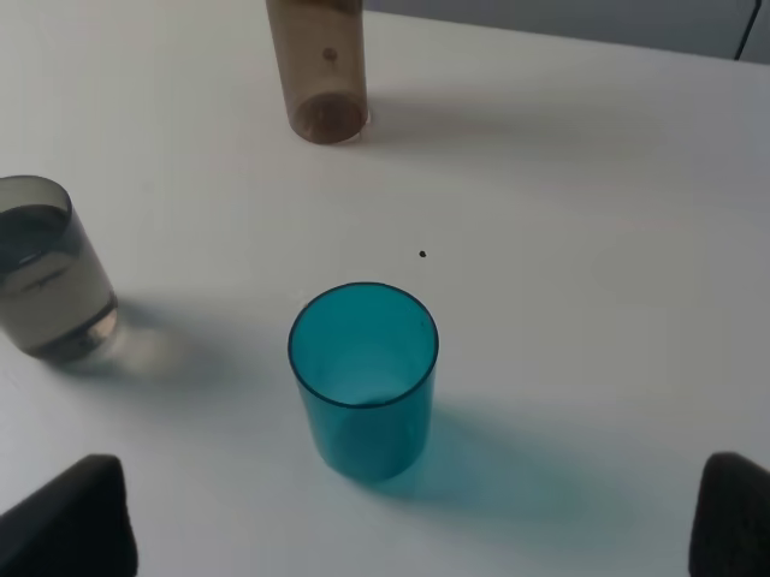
- Measure the sideways offset of the bottle from the jaws. Measure in mm. No need to be exact.
- left: 37 millimetres
- you need to point at the bottle - up or down in your camera picture?
- up
